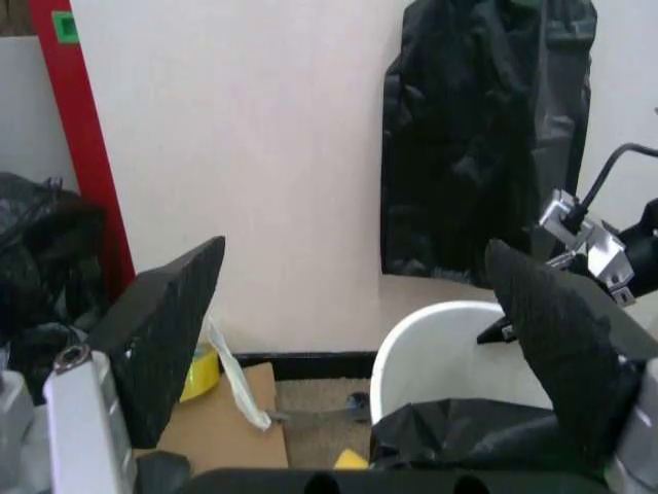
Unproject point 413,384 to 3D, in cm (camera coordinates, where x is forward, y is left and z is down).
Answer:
(40.2, -10.3, 12.2)

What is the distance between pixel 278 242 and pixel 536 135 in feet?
1.351

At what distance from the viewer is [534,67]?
424 millimetres

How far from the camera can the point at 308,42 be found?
0.482m

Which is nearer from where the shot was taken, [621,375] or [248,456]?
[621,375]

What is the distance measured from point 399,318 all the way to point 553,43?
406 mm

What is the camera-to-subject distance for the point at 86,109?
0.649 m

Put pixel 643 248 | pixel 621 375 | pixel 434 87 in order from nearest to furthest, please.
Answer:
pixel 621 375 → pixel 643 248 → pixel 434 87

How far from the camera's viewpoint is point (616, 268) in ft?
0.961

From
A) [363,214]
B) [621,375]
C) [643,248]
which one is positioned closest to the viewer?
[621,375]

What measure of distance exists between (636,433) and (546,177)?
478 millimetres

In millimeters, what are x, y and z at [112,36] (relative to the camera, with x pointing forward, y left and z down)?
(479, 319, -236)

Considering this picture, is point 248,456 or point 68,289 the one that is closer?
point 248,456

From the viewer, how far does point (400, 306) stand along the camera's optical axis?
2.092ft

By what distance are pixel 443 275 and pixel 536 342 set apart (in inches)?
18.24

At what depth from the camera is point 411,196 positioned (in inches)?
20.27

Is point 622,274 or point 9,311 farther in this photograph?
point 9,311

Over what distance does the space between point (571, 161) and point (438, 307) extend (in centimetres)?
29.8

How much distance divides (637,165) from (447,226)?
334 millimetres

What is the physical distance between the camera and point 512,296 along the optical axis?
10.8 centimetres

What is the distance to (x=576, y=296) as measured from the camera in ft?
0.282

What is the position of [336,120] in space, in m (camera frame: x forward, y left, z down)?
(0.519, -0.012, -0.152)

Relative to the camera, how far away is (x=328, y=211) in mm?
570
